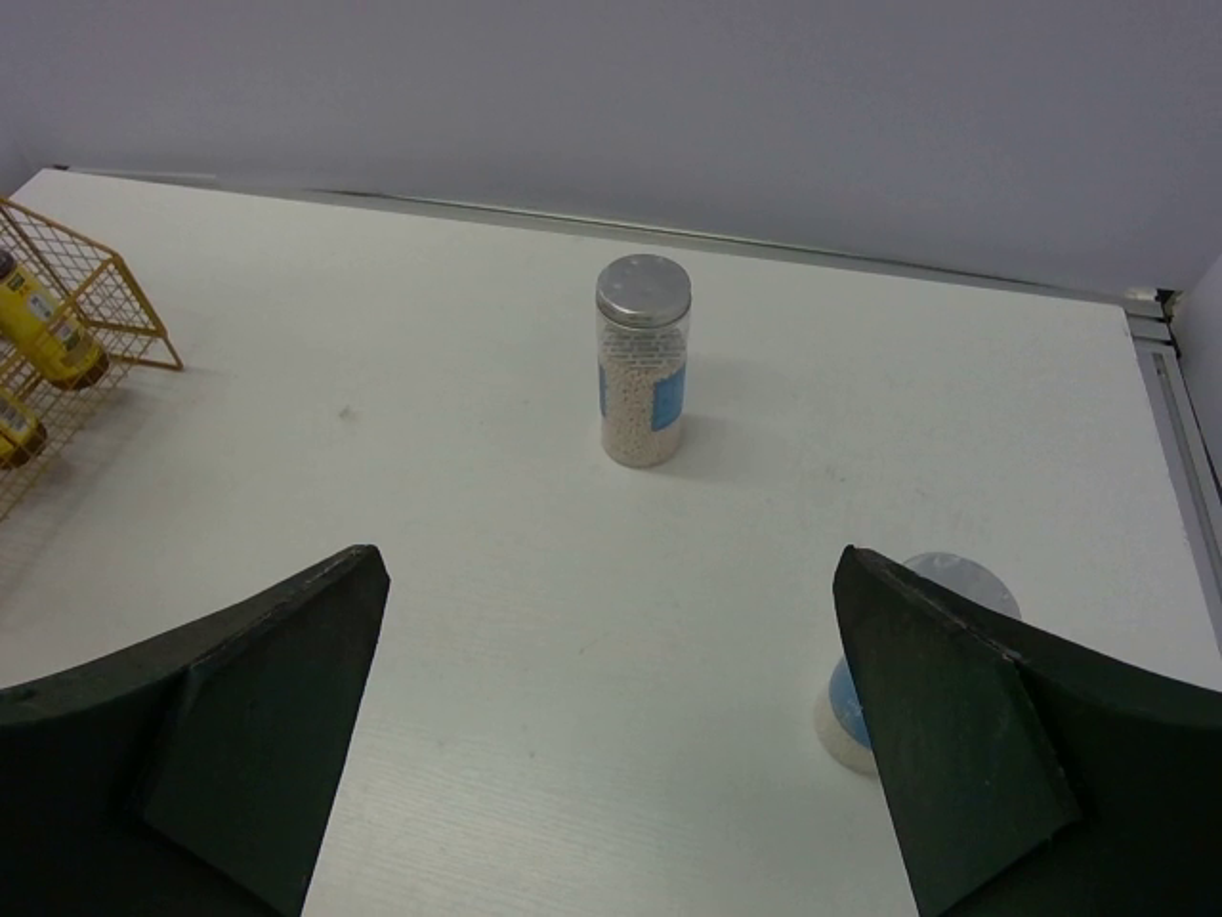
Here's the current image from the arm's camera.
The silver-lidded jar: how wide? Answer: 56 mm
How far into the scene is the silver-lidded jar, counting from the camera? Answer: 443 mm
